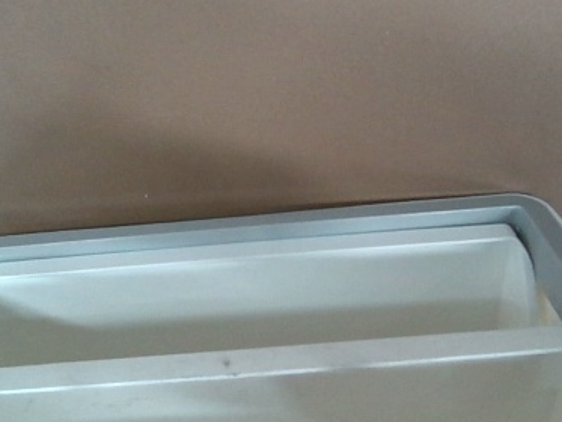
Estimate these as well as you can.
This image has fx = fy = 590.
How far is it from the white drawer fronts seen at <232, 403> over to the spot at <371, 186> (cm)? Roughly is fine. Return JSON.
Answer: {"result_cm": 11}
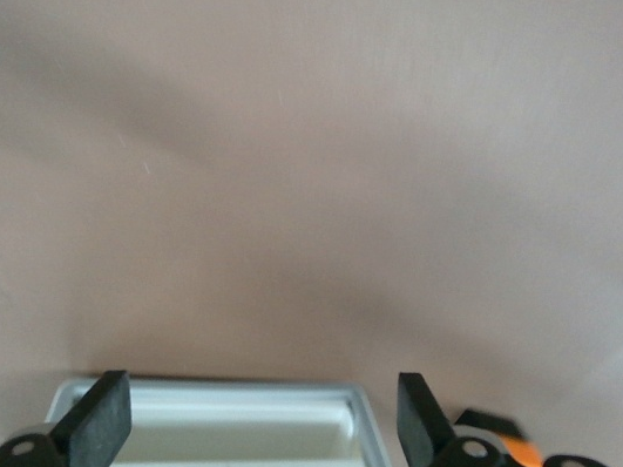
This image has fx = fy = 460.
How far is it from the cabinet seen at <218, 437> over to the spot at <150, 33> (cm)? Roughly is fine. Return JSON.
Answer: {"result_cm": 36}
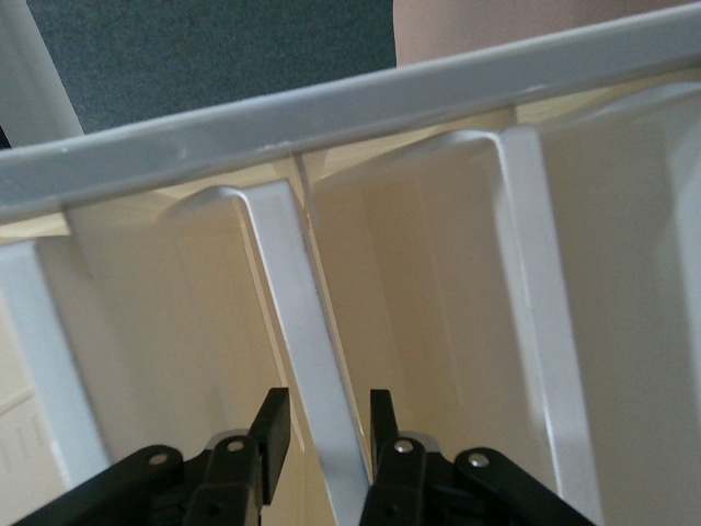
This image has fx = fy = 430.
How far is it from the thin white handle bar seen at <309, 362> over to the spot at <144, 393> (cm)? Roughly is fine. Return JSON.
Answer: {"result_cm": 6}
